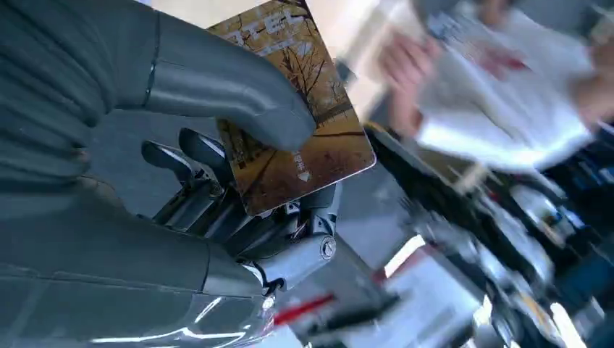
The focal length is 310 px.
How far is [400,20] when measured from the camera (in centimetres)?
52.0

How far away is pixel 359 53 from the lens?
51.2 centimetres

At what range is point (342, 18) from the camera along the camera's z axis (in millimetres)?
430
